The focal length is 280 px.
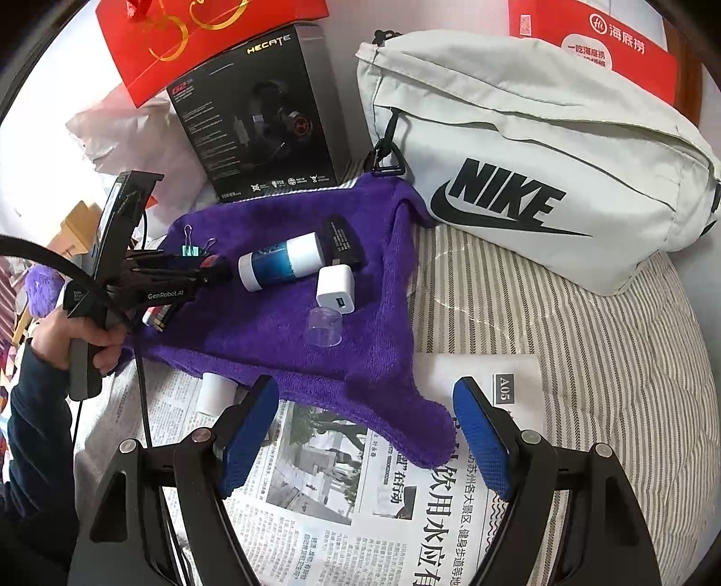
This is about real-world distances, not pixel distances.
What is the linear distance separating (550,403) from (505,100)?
0.24 metres

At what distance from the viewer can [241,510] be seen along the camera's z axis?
0.460 feet

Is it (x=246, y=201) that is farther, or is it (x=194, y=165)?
(x=194, y=165)

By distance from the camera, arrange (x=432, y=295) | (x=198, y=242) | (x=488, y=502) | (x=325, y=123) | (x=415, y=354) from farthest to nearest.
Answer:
(x=198, y=242) → (x=325, y=123) → (x=432, y=295) → (x=415, y=354) → (x=488, y=502)

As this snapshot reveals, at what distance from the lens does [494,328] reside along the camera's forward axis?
0.639 ft

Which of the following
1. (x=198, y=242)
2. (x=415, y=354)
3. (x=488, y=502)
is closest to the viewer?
(x=488, y=502)

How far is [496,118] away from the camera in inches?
6.41

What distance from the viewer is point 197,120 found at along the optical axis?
0.27 metres

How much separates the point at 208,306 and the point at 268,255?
94mm

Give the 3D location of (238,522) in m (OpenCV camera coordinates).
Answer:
(-0.089, 0.150, 0.134)

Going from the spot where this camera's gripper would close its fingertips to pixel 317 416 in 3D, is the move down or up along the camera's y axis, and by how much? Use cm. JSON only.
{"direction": "down", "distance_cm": 3.9}

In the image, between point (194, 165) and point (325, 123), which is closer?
point (325, 123)

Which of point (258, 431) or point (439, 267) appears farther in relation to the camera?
point (439, 267)

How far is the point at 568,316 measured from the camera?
18.6 cm

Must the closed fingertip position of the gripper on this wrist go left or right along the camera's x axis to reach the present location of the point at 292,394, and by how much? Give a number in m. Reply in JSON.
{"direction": "left", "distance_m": 0.047}

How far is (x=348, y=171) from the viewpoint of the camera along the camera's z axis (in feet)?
1.24

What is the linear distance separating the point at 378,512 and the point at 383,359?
0.319 feet

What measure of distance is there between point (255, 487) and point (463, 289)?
0.22 metres

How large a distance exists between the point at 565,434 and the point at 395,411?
0.12 m

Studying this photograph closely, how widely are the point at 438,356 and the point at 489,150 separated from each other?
0.16 m

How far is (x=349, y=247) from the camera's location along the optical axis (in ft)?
0.81

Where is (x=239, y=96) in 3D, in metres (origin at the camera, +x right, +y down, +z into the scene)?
(-0.158, -0.262, 0.241)

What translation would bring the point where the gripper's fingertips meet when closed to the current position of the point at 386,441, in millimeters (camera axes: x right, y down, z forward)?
(12, 48, 32)

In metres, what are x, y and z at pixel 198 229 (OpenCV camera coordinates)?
(-0.237, -0.110, 0.327)

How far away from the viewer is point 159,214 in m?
0.34

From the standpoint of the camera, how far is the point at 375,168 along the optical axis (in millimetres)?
231

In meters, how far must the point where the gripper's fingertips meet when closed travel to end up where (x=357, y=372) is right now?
0.03
